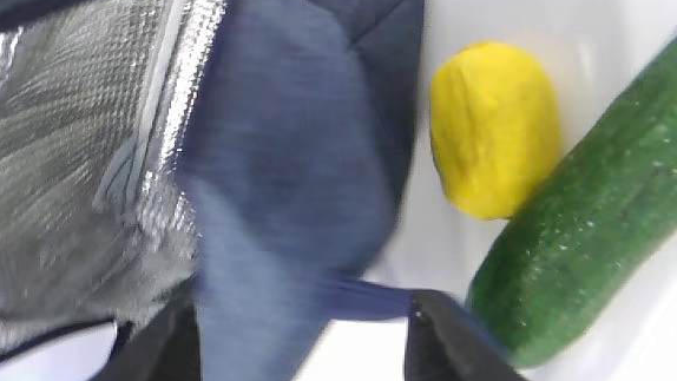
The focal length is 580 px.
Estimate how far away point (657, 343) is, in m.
0.186
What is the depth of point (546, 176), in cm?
18.4
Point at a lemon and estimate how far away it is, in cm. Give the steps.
Pixel: (494, 111)
Opposite edges: (486, 43), (505, 218)
Span in pixels = √((505 − 486)² + (218 − 43)²) = 176 px
True span ≈ 6.0 cm
Distance from the camera = focal length × true span / span in pixels = 580 × 6.0 / 176 = 19.8 cm
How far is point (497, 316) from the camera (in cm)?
18.4
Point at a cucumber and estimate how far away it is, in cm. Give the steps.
Pixel: (602, 214)
Opposite edges: (556, 168), (653, 252)
Span in pixels = √((653 − 556)² + (252 − 168)²) = 128 px
True span ≈ 3.5 cm
Distance from the camera = focal length × true span / span in pixels = 580 × 3.5 / 128 = 15.9 cm
